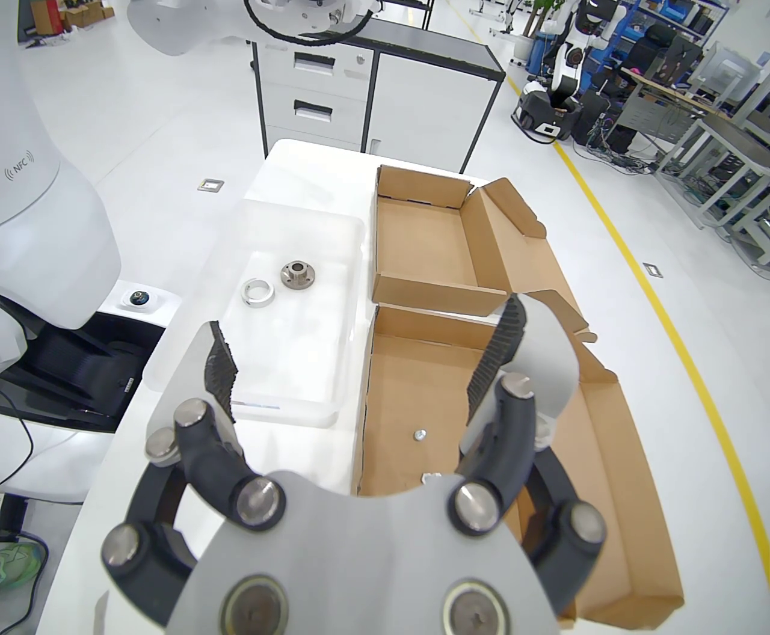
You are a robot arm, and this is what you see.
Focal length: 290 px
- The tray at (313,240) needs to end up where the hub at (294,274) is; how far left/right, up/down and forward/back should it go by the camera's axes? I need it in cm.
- 2.1 cm to the left, then 6.4 cm down, then 4.1 cm back
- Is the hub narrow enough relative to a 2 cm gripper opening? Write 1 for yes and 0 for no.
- 0
